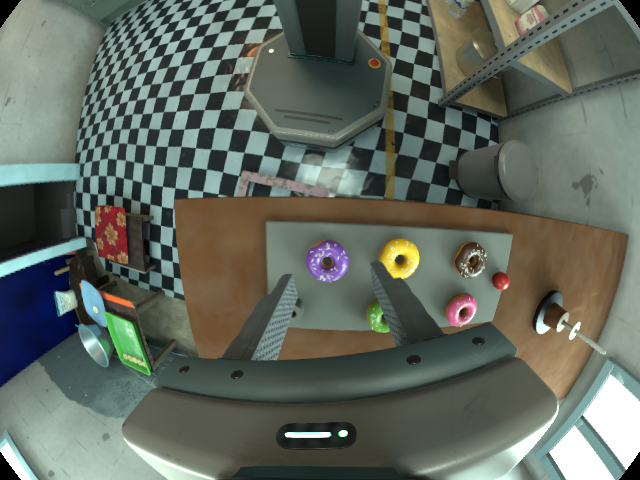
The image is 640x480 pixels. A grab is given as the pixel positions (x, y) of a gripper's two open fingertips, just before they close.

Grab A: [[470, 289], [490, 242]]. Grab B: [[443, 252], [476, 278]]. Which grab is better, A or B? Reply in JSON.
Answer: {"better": "B", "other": "slips"}

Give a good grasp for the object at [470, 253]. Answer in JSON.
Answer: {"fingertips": [[454, 281], [477, 234]]}

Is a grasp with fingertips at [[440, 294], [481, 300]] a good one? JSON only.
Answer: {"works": true}

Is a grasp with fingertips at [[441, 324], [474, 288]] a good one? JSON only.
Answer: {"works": true}

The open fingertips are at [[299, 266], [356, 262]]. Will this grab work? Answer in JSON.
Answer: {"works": true}

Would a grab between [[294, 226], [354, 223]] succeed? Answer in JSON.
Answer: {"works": false, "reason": "misses"}

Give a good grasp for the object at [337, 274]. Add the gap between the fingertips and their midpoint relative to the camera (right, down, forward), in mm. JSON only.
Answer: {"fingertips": [[297, 256], [357, 259]], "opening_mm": 68, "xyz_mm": [8, 21, 261]}

